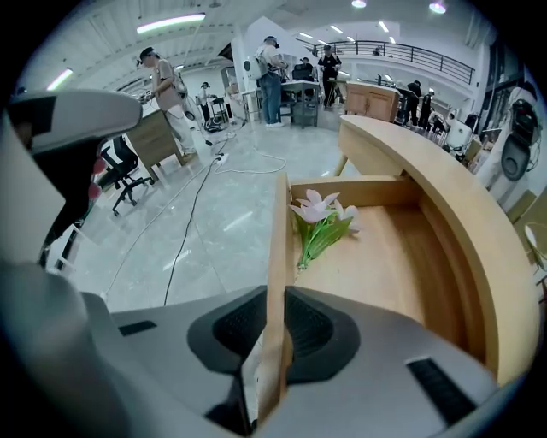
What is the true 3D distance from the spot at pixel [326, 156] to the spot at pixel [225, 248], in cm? 117 cm.
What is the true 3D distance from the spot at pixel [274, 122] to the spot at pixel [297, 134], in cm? 77 cm.
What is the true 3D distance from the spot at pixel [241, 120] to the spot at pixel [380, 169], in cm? 387 cm.
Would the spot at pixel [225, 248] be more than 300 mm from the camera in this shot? Yes.
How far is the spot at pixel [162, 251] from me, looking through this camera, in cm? 60 cm.
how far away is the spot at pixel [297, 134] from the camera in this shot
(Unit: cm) 162 cm.
